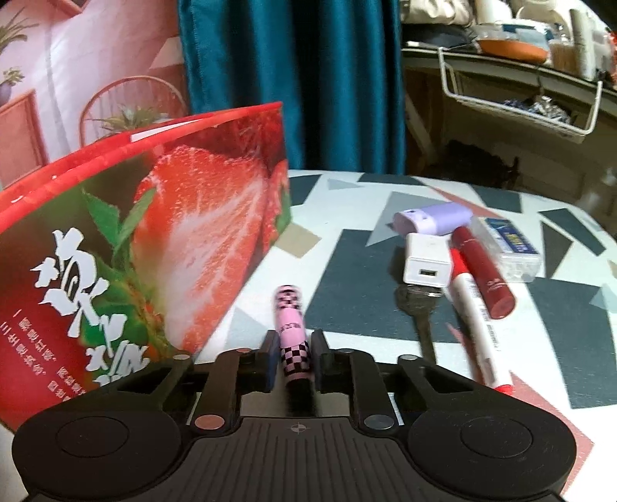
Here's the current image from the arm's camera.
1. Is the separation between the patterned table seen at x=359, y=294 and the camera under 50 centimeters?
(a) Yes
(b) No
a
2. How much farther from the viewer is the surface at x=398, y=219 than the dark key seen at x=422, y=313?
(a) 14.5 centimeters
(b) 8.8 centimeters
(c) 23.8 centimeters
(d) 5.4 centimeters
b
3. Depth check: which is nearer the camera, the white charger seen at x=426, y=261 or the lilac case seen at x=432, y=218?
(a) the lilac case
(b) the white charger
b
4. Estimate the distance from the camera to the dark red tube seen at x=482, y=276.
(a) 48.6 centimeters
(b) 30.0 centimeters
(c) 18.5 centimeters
c
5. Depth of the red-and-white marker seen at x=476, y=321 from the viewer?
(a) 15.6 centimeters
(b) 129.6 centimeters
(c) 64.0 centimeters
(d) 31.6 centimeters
a
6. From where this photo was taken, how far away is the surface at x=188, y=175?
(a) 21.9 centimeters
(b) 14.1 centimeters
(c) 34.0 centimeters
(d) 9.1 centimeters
b
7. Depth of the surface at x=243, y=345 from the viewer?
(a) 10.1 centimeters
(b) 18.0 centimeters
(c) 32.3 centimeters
b
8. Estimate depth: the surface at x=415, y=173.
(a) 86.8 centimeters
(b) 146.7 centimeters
a
